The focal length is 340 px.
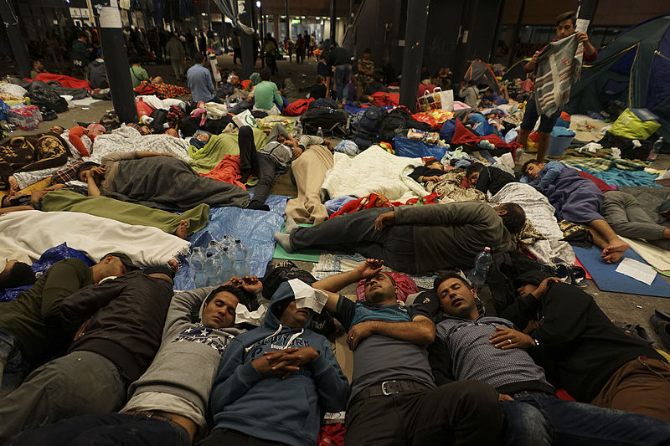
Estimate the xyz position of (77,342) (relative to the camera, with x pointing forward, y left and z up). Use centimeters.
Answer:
(189, 143, -67)

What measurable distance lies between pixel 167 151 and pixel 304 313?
4.06m

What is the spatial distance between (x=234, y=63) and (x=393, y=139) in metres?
13.8

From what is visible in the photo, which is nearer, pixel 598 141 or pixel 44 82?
pixel 598 141

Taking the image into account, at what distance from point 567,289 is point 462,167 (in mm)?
2990

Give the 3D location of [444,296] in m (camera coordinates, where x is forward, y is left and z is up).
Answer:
(2.39, -0.77, -0.52)

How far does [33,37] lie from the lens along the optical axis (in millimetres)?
13547

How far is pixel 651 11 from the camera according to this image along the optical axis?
12.8m

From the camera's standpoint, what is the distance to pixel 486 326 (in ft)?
7.21

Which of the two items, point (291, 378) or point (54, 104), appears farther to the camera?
point (54, 104)

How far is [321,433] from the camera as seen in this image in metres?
1.86

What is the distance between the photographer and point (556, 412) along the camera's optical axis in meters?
1.62

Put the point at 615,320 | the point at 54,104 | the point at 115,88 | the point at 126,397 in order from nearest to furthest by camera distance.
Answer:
the point at 126,397, the point at 615,320, the point at 115,88, the point at 54,104

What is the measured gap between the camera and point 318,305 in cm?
225

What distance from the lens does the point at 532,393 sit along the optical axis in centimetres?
185

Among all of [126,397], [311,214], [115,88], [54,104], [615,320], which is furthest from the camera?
[54,104]

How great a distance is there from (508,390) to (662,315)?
1.74 m

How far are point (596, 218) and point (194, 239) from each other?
13.6 feet

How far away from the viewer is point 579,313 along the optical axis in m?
2.07

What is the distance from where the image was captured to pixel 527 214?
149 inches

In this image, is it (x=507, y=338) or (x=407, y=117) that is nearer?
(x=507, y=338)

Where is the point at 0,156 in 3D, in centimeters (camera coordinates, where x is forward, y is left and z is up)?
(410, 404, 81)

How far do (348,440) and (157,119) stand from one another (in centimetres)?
639
